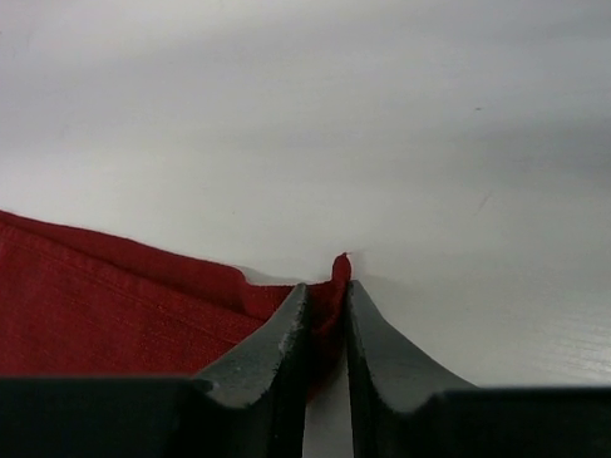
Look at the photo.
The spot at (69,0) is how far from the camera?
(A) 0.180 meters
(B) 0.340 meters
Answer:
B
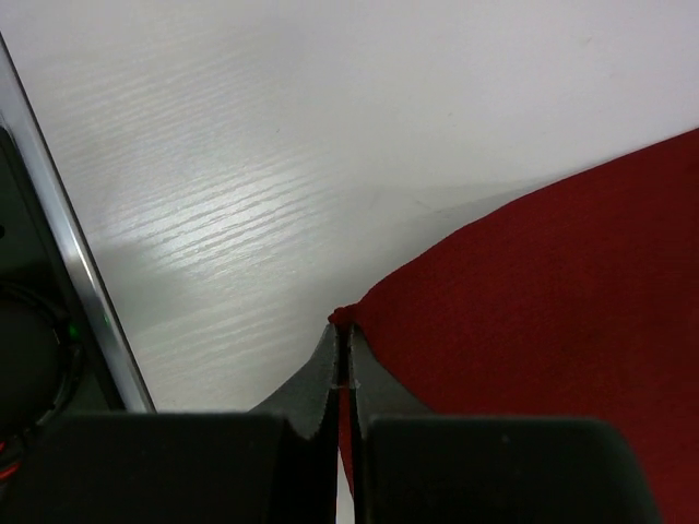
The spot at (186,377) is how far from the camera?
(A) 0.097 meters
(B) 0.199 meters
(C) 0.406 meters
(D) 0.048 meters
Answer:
B
